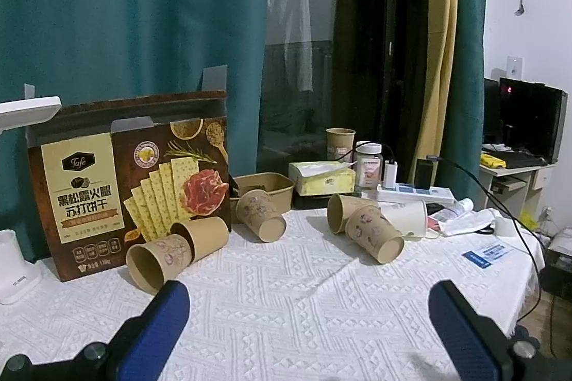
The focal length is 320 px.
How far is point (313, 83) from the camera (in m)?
1.489
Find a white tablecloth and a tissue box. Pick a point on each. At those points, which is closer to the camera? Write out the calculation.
White tablecloth: at (291, 339), depth ≈ 34.9 cm
Tissue box: at (322, 176), depth ≈ 66.7 cm
Compare the depths: 34.9 < 66.7
Closer to the camera: white tablecloth
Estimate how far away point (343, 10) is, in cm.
127.3
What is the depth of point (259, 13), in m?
0.546
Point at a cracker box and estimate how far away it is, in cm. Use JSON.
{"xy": [131, 179], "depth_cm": 43.1}
